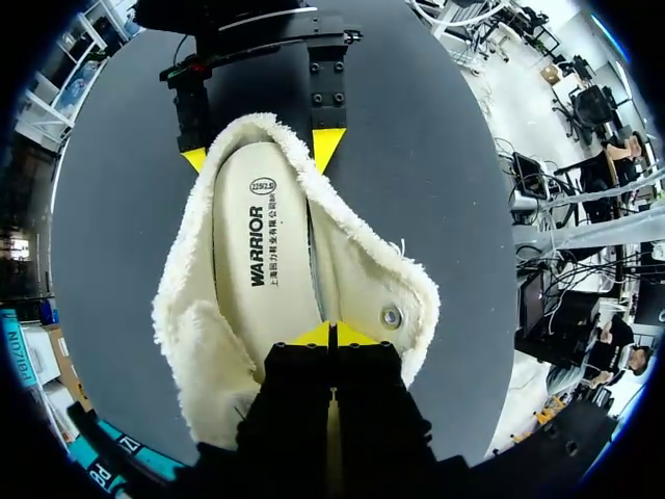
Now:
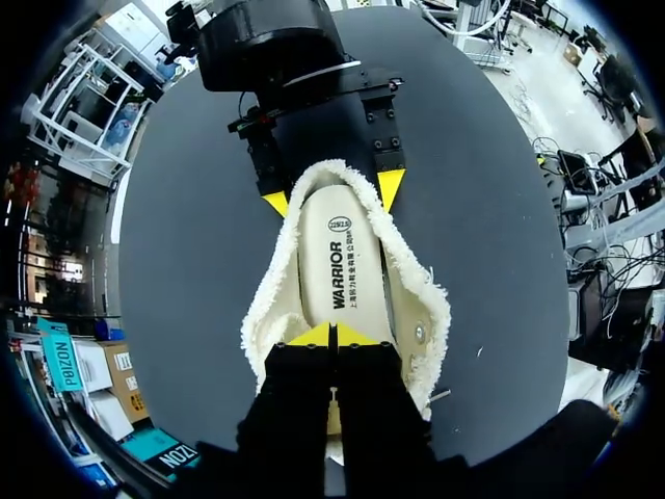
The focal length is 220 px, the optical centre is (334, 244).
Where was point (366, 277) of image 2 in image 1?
[289, 248]
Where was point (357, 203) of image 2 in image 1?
[285, 162]
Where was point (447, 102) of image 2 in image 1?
[407, 76]
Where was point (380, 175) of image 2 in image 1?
[316, 132]
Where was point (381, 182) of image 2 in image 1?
[316, 141]
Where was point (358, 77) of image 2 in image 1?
[310, 23]
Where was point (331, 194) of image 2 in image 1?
[256, 152]
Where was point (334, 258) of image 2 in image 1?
[253, 225]
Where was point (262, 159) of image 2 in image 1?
[186, 111]
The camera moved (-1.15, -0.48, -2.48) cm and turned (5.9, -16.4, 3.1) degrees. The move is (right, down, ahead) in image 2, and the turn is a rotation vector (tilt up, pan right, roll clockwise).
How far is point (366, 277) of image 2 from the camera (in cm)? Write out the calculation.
Match in image 1: (289, 248)
Lens distortion: small
Corrected for the turn = (289, 248) rotated by (-5.9, 16.4, -3.1) degrees = (353, 271)
Parallax in x = 353 - 366 = -13 px
Pixels from centre = 353 - 334 = 19 px
Depth = (focal length × move right - pixels from centre × move ahead) / parallax = (220 × (-1.15) - 19 × (-2.48)) / (-13) = (-253 - (-47.12)) / (-13) = -205.88 / (-13) = 15.8 cm
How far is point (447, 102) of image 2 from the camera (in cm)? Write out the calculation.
Match in image 1: (407, 76)
Lens distortion: too large to triangulate
Depth ≈ 18.8 cm
